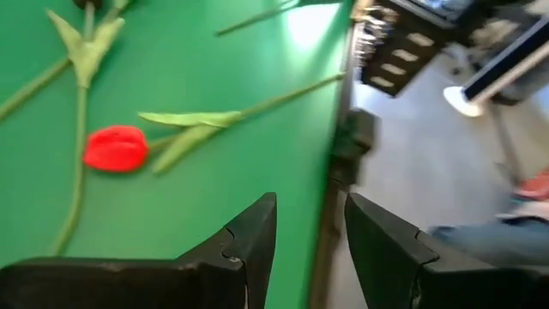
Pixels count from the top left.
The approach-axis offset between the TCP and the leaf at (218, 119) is 17.6 cm.
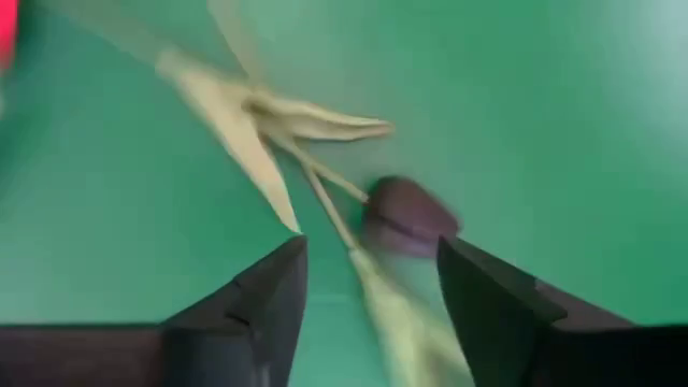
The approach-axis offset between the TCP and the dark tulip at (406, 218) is 6.7 cm.
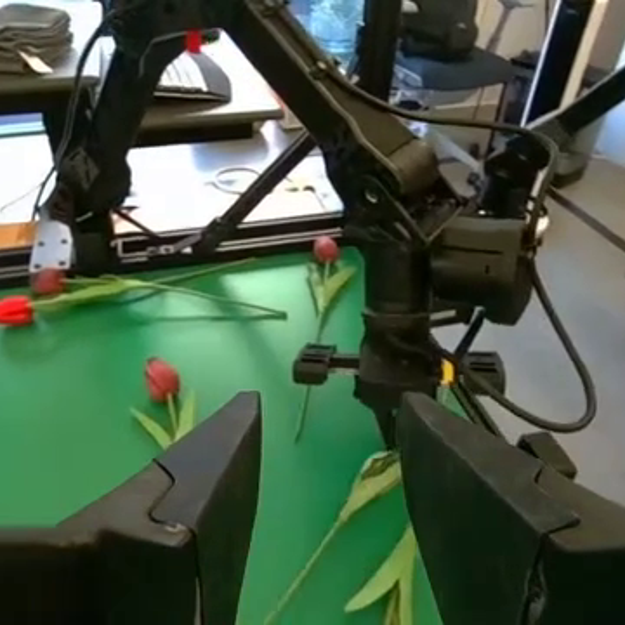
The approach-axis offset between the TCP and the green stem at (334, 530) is 28.5 cm.
